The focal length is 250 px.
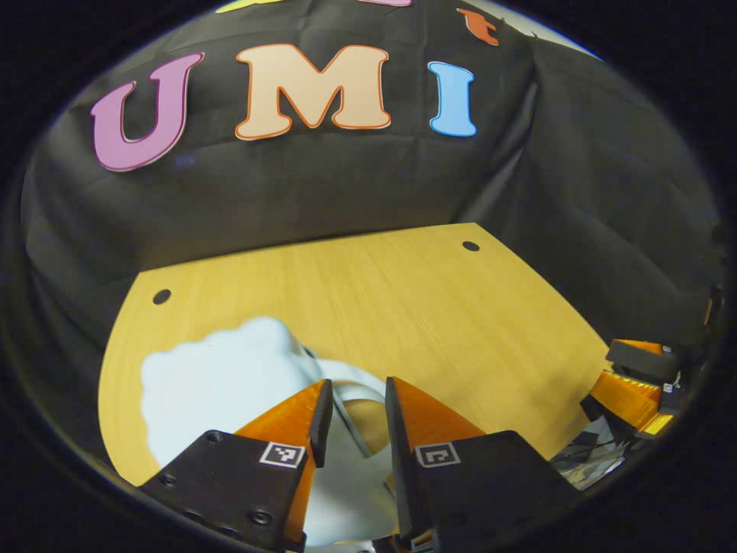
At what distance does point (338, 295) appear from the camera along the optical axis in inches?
19.06

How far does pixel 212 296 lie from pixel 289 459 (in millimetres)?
508

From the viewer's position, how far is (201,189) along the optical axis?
0.43 metres

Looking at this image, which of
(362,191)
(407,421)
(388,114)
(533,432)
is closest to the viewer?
(407,421)

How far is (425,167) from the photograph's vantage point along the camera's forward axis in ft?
2.07

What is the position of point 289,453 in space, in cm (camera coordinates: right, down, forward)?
(-2.7, 6.9, 6.0)

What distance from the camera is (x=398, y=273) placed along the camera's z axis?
0.55 metres

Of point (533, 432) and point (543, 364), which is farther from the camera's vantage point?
point (543, 364)

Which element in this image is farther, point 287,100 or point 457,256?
point 457,256

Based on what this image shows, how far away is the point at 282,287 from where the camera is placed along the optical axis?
0.49m

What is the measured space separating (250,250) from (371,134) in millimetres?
459

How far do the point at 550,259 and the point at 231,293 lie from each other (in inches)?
44.80

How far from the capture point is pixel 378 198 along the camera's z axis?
2.141ft

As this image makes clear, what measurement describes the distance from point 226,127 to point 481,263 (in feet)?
2.35

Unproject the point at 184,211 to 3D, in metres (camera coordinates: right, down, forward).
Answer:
(-0.435, -0.179, 0.445)

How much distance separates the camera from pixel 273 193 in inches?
20.71

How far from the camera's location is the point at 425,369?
1.175 feet

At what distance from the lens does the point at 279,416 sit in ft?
0.30

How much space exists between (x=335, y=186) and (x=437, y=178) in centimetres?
32.0

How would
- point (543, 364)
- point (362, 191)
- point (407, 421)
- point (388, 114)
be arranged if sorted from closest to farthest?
point (407, 421) → point (543, 364) → point (388, 114) → point (362, 191)

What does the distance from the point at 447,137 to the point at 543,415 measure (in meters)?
0.79

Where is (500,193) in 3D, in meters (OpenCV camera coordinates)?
(0.456, -0.325, 0.712)

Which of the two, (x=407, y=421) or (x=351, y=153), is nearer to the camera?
(x=407, y=421)
